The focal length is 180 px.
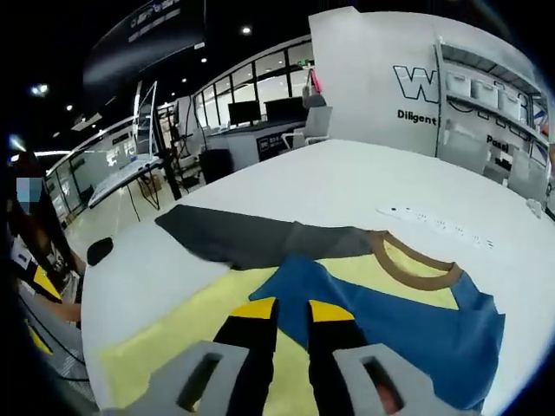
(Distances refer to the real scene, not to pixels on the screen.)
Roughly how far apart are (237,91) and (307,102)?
294.8 centimetres

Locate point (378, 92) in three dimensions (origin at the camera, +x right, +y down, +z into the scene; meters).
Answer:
(1.157, -1.604, 1.734)

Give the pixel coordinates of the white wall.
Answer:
(415, 68)

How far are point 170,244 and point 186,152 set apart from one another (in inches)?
166.61

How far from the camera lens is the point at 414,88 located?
1.41m

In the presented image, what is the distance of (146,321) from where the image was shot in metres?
0.15

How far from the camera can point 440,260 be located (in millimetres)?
185

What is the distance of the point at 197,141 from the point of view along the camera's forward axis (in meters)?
3.18

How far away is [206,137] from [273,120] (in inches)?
46.50

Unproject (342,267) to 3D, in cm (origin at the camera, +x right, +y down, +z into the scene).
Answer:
(6.5, 6.0, 20.6)

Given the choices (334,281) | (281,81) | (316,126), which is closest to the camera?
(334,281)

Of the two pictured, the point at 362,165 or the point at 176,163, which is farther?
the point at 176,163

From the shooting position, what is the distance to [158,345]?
12.6 cm

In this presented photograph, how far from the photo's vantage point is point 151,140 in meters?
0.38

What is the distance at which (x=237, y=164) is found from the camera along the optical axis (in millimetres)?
2287

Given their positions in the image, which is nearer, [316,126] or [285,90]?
[316,126]

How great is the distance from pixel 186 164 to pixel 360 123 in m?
3.46

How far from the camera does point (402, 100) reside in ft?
5.29
